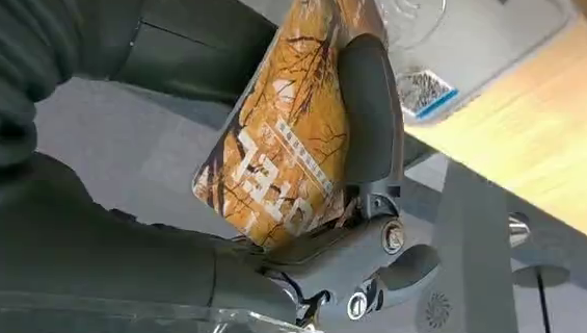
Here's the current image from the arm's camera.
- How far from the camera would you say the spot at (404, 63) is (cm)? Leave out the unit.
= 15.6
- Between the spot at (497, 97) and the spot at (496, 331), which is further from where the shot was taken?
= spot at (496, 331)
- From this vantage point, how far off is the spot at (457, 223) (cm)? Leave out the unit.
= 125.1
